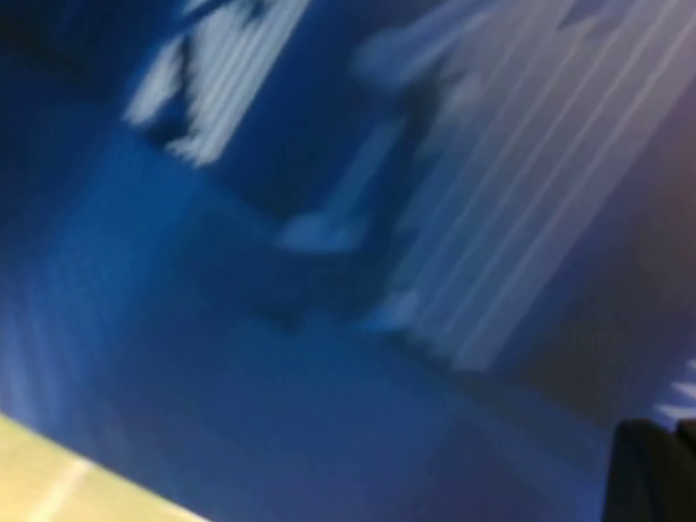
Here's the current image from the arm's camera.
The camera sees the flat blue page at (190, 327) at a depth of 16.6 cm.
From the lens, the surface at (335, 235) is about 16.6 cm away.
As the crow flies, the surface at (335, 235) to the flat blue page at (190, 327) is 3.5 cm.
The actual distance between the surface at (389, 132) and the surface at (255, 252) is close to 3.7 cm.
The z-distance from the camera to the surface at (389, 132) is 16.4 cm.
